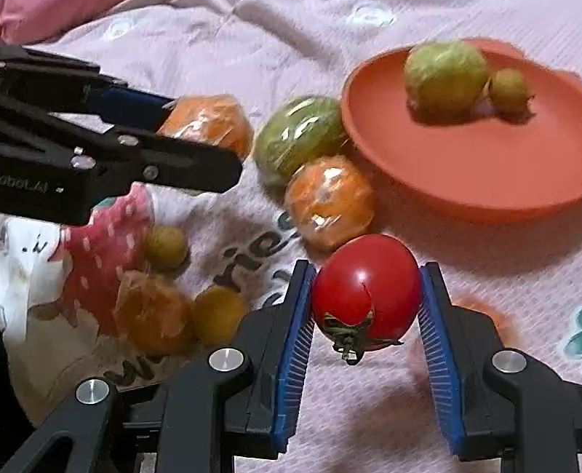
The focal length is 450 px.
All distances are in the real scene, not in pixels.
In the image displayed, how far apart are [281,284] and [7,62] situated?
16.1 centimetres

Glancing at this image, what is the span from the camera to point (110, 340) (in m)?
0.21

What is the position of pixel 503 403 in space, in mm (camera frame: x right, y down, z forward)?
(37, 32, 71)

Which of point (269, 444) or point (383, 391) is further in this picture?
point (383, 391)

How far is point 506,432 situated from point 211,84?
11.33 inches

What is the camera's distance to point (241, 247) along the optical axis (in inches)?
8.85

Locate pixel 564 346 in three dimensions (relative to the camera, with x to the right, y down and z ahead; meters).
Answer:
(0.103, 0.047, 0.146)

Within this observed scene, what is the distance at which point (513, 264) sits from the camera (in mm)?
171

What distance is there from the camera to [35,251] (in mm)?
257

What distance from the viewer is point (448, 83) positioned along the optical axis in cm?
21.6

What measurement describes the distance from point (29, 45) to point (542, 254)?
0.54 meters

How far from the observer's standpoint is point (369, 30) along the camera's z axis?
0.29 meters

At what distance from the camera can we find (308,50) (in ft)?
0.96

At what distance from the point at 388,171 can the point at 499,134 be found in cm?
8.8

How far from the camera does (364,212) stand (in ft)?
0.64

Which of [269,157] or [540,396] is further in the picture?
[269,157]

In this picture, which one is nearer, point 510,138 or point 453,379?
point 453,379

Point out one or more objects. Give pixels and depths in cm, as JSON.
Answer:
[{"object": "red tomato", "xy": [366, 295], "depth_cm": 10.5}]
